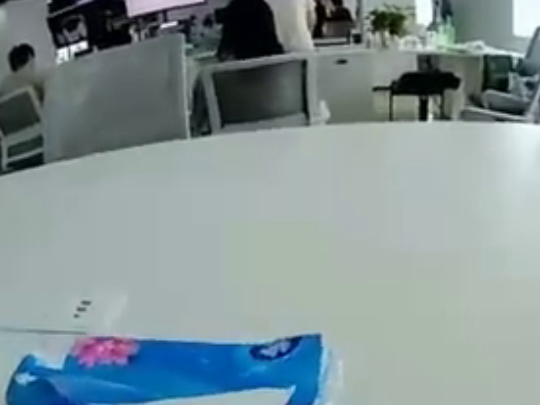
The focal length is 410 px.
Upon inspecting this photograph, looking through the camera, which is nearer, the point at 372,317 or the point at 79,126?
the point at 372,317

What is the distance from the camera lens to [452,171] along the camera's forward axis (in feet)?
1.897

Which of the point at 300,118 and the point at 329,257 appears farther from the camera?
the point at 300,118

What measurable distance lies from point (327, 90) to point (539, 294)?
2.846 metres

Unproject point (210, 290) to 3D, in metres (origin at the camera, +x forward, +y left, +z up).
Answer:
(0.376, 0.056, -0.081)

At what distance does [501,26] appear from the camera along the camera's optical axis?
10.826 feet

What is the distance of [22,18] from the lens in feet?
15.049

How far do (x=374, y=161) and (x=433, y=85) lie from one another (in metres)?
2.099

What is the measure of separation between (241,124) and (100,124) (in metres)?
0.697

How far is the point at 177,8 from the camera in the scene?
306.7 centimetres

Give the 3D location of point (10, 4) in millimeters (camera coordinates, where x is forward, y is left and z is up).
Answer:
(4395, 3595, 2858)

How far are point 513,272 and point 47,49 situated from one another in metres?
6.183

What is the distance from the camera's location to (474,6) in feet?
12.437

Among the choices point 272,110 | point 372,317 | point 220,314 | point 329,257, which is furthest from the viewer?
point 272,110

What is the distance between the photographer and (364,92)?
3.024m

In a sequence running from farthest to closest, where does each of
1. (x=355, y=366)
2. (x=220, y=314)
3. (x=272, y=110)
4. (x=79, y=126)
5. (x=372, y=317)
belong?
(x=272, y=110)
(x=79, y=126)
(x=220, y=314)
(x=372, y=317)
(x=355, y=366)

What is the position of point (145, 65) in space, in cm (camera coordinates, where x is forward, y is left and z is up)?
(106.8, 34.6, 38.6)

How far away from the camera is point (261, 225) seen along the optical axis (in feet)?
1.589

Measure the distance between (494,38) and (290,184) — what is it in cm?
399.0

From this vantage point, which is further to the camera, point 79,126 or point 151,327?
point 79,126

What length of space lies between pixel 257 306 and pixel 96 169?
0.666m

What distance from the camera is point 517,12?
2.984 meters

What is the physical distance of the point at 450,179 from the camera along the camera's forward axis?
0.550m
